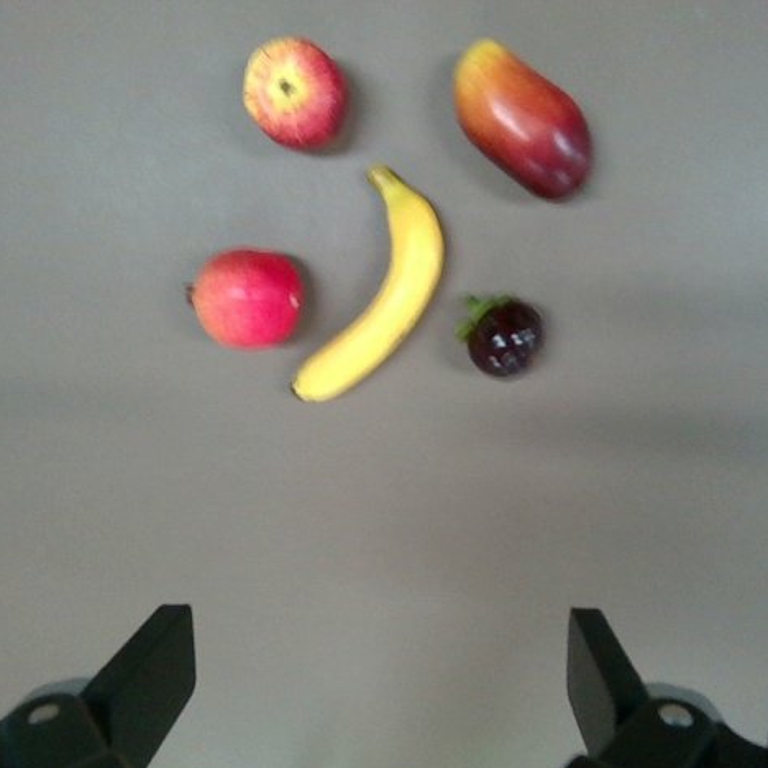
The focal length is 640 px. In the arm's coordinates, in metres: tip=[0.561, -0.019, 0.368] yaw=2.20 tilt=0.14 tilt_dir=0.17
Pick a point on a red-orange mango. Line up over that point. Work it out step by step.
Red-orange mango: at (521, 118)
Going straight down, the gripper lands at: (436, 378)
Error right in the picture ≈ 0.061 m
Error up in the picture ≈ 0.188 m
Picture right, in the arm's axes = (cos(yaw), sin(yaw)) = (cos(2.20), sin(2.20)) = (-0.589, 0.808)
Picture up, in the arm's axes = (-sin(yaw), cos(yaw)) = (-0.808, -0.589)
Move = error right * picture right + error up * picture up = 0.061 * (-0.589, 0.808) + 0.188 * (-0.808, -0.589) = (-0.188, -0.061) m
New position = tip + move = (0.561, -0.019) + (-0.188, -0.061) = (0.373, -0.080) m
Length of the move = sqrt((-0.188)^2 + (-0.061)^2) = 0.198 m
Lined up before the move (within 0.02 m)? 0.198 >= 0.02, so no
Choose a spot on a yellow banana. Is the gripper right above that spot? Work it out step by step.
Yellow banana: at (384, 296)
Going straight down, the gripper lands at: (436, 378)
Error right in the picture ≈ -0.037 m
Error up in the picture ≈ 0.070 m
Picture right, in the arm's axes = (cos(yaw), sin(yaw)) = (cos(2.20), sin(2.20)) = (-0.589, 0.808)
Picture up, in the arm's axes = (-sin(yaw), cos(yaw)) = (-0.808, -0.589)
Move = error right * picture right + error up * picture up = -0.037 * (-0.589, 0.808) + 0.070 * (-0.808, -0.589) = (-0.035, -0.071) m
New position = tip + move = (0.561, -0.019) + (-0.035, -0.071) = (0.526, -0.090) m
Length of the move = sqrt((-0.035)^2 + (-0.071)^2) = 0.079 m
Lined up (within 0.02 m)? 0.079 >= 0.02, so no
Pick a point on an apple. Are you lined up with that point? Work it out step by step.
Apple: at (296, 94)
Going straight down, the gripper lands at: (436, 378)
Error right in the picture ≈ -0.088 m
Error up in the picture ≈ 0.207 m
Picture right, in the arm's axes = (cos(yaw), sin(yaw)) = (cos(2.20), sin(2.20)) = (-0.589, 0.808)
Picture up, in the arm's axes = (-sin(yaw), cos(yaw)) = (-0.808, -0.589)
Move = error right * picture right + error up * picture up = -0.088 * (-0.589, 0.808) + 0.207 * (-0.808, -0.589) = (-0.115, -0.193) m
New position = tip + move = (0.561, -0.019) + (-0.115, -0.193) = (0.446, -0.212) m
Length of the move = sqrt((-0.115)^2 + (-0.193)^2) = 0.225 m
Lined up (within 0.02 m)? 0.225 >= 0.02, so no
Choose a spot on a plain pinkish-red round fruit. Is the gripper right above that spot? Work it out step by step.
Plain pinkish-red round fruit: at (246, 296)
Going straight down, the gripper lands at: (436, 378)
Error right in the picture ≈ -0.132 m
Error up in the picture ≈ 0.074 m
Picture right, in the arm's axes = (cos(yaw), sin(yaw)) = (cos(2.20), sin(2.20)) = (-0.589, 0.808)
Picture up, in the arm's axes = (-sin(yaw), cos(yaw)) = (-0.808, -0.589)
Move = error right * picture right + error up * picture up = -0.132 * (-0.589, 0.808) + 0.074 * (-0.808, -0.589) = (0.018, -0.150) m
New position = tip + move = (0.561, -0.019) + (0.018, -0.150) = (0.579, -0.169) m
Length of the move = sqrt(0.018^2 + (-0.150)^2) = 0.151 m
Lined up (within 0.02 m)? 0.151 >= 0.02, so no
